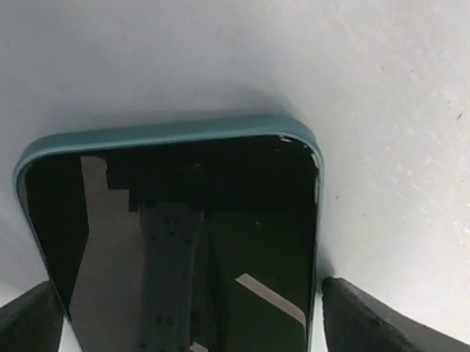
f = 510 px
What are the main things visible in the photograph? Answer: A glossy dark teal-rimmed object, dark gripper fingers, a pale surface
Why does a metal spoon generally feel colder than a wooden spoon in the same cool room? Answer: Metal conducts heat away from the hand more quickly than wood does.
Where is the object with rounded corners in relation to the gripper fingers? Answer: Between the two gripper fingers
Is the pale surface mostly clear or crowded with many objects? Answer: The pale surface is mostly clear.
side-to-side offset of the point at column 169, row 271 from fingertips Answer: Left 0.006m
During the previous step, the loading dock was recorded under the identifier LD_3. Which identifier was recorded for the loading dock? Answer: The identifier recorded for the loading dock was LD_3.
